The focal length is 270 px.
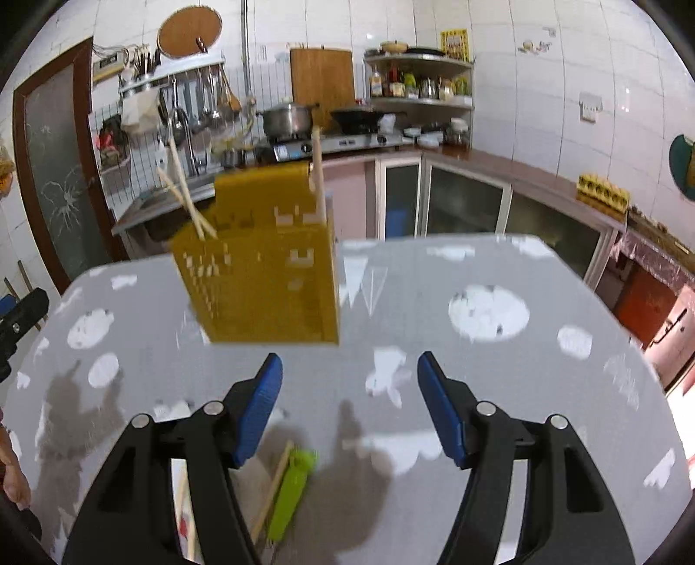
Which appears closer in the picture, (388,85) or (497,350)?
(497,350)

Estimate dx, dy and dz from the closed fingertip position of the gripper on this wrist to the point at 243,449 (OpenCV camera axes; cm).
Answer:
(-3.2, 1.2, -6.5)

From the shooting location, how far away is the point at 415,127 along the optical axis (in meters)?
1.751

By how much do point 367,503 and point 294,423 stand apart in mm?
90

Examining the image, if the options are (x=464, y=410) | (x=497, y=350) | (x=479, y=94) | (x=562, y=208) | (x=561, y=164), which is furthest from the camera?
(x=479, y=94)

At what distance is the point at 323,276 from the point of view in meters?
0.227

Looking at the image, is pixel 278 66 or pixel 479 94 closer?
pixel 278 66

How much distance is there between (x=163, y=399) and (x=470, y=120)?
6.665 feet

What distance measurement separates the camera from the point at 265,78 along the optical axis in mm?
1134

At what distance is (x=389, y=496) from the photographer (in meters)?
0.147

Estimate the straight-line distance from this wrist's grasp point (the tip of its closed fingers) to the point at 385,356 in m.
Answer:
0.134

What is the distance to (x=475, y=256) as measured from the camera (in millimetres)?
387

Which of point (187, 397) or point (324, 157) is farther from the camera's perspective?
point (324, 157)

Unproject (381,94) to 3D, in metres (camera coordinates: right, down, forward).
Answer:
(0.225, -1.291, 1.474)

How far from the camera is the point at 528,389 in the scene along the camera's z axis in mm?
203

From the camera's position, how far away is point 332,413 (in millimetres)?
209

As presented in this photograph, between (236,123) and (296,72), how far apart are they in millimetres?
477

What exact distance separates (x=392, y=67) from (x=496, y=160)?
0.926 meters

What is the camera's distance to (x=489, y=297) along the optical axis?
0.314 metres

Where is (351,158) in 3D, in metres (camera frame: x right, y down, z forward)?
(0.012, -0.567, 1.104)

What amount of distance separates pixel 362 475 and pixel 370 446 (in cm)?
2.6

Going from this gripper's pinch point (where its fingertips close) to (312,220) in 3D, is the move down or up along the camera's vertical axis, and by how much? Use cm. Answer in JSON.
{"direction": "up", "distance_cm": 10.4}

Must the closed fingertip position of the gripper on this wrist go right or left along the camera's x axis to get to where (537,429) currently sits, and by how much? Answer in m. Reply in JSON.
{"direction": "right", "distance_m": 0.062}

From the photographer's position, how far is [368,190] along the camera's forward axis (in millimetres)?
1310

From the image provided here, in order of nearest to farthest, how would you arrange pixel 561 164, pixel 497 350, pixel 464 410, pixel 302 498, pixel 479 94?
1. pixel 464 410
2. pixel 302 498
3. pixel 497 350
4. pixel 561 164
5. pixel 479 94

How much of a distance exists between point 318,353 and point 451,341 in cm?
13.9

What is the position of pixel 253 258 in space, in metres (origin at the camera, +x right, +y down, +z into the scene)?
(-0.080, -0.023, 0.215)
